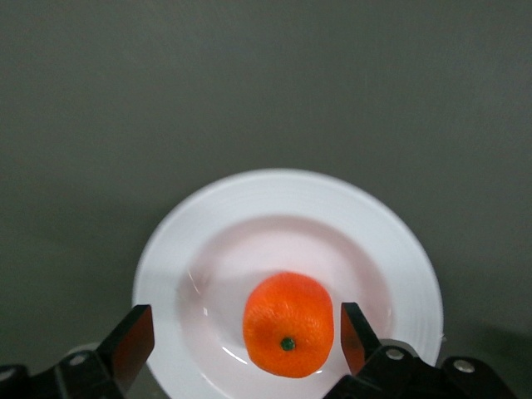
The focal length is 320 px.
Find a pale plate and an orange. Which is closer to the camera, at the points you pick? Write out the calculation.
Pale plate: at (249, 208), depth ≈ 24.3 cm
Orange: at (288, 323), depth ≈ 21.1 cm
Compare the depths: 21.1 < 24.3
Closer to the camera: orange
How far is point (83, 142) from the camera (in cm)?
26.9
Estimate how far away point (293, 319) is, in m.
0.21
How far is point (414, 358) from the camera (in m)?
0.10
